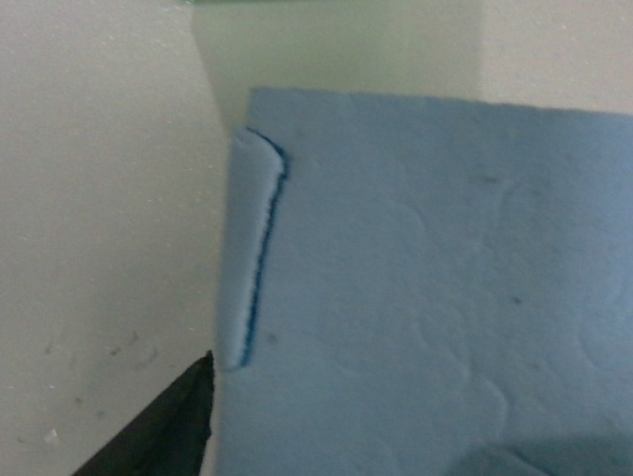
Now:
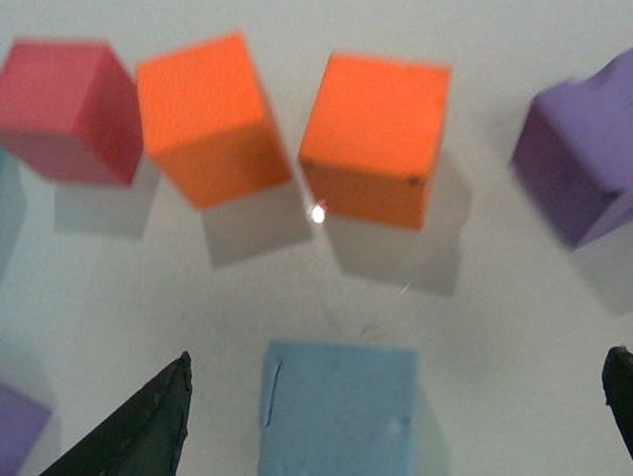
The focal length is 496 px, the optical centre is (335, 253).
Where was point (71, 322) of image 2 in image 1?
out of view
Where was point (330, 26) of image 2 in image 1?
out of view
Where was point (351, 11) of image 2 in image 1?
out of view
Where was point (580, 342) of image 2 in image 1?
out of view
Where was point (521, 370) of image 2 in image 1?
out of view
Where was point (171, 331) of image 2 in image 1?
out of view
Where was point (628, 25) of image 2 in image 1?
out of view
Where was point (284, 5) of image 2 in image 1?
out of view
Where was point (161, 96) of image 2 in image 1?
out of view
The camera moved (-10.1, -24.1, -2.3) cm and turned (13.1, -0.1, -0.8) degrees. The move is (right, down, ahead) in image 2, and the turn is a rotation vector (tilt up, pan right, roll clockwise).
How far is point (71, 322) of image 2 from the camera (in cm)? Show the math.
In image 1: out of view, so can't triangulate
Depth by eye ≈ 26.8 cm
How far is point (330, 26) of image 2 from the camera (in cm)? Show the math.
In image 1: out of view, so can't triangulate
Depth by eye ≈ 29.1 cm
